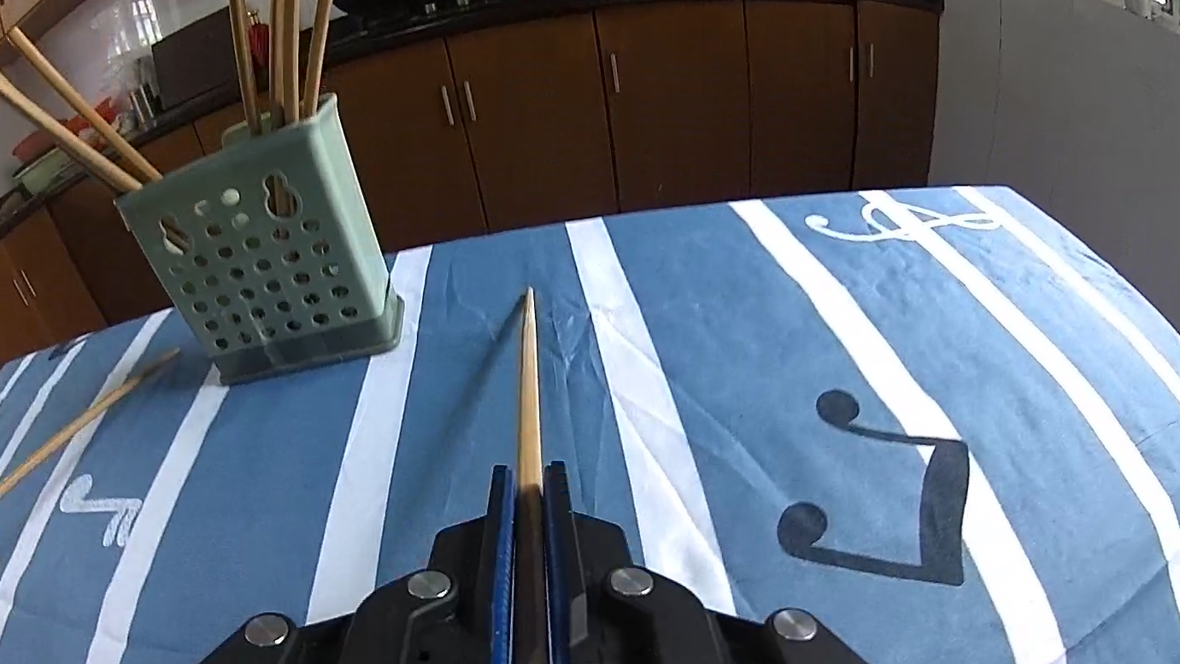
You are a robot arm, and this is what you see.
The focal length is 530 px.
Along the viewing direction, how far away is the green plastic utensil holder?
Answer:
24.9 centimeters.
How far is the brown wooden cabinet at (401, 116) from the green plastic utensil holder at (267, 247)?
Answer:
115.6 centimeters.
